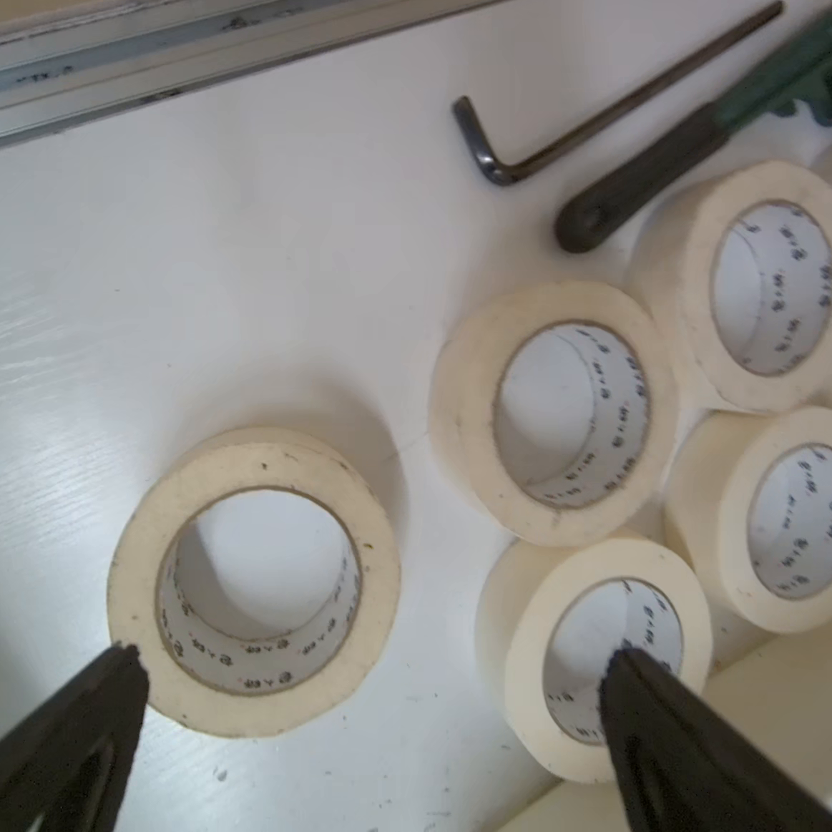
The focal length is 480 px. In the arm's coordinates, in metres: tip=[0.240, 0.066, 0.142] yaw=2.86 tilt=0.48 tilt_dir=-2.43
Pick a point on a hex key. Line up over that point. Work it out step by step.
Hex key: pixel (633, 101)
Spot straight below the gripper: (295, 493)
Offset right in the picture: about 0.176 m
Offset up in the picture: about 0.184 m
Picture right, in the arm's axes = (cos(yaw), sin(yaw)) = (cos(2.86), sin(2.86)) = (-0.961, 0.278)
Picture up, in the arm's axes = (-sin(yaw), cos(yaw)) = (-0.278, -0.961)
Move = offset right * picture right + offset up * picture up = 0.176 * (-0.961, 0.278) + 0.184 * (-0.278, -0.961) = (-0.220, -0.128) m
New position = tip + move = (0.240, 0.066) + (-0.220, -0.128) = (0.020, -0.062) m
Distance to move = sqrt((-0.220)^2 + (-0.128)^2) = 0.255 m
Lined up before the move (within 0.02 m)? 0.255 >= 0.02, so no
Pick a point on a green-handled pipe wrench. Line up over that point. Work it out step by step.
Green-handled pipe wrench: pixel (733, 114)
Spot straight below the gripper: (295, 493)
Offset right in the picture: about 0.230 m
Offset up in the picture: about 0.180 m
Picture right, in the arm's axes = (cos(yaw), sin(yaw)) = (cos(2.86), sin(2.86)) = (-0.961, 0.278)
Picture up, in the arm's axes = (-sin(yaw), cos(yaw)) = (-0.278, -0.961)
Move = offset right * picture right + offset up * picture up = 0.230 * (-0.961, 0.278) + 0.180 * (-0.278, -0.961) = (-0.271, -0.109) m
New position = tip + move = (0.240, 0.066) + (-0.271, -0.109) = (-0.031, -0.043) m
Distance to move = sqrt((-0.271)^2 + (-0.109)^2) = 0.292 m
Lined up before the move (within 0.02 m)? 0.292 >= 0.02, so no
